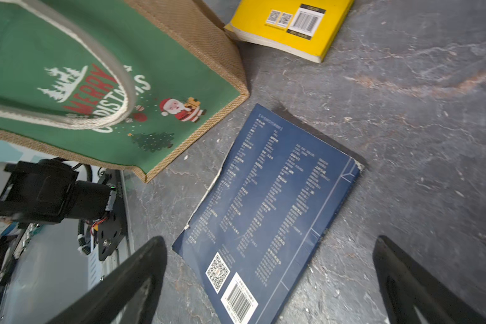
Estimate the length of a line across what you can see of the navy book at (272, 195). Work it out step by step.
Actual span ≈ 18.2 cm
Edges: (211, 303), (309, 133)
Span in pixels = √((309 - 211)² + (303 - 133)²) = 196 px
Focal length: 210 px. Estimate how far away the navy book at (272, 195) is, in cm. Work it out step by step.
Depth = focal length × actual span / span in pixels = 210 × 18.2 / 196 = 19.5 cm
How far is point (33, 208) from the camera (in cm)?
31.8
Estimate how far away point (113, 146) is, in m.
0.312
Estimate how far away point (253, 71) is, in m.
0.320
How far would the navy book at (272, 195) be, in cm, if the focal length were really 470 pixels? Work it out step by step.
Depth = focal length × actual span / span in pixels = 470 × 18.2 / 196 = 43.6 cm
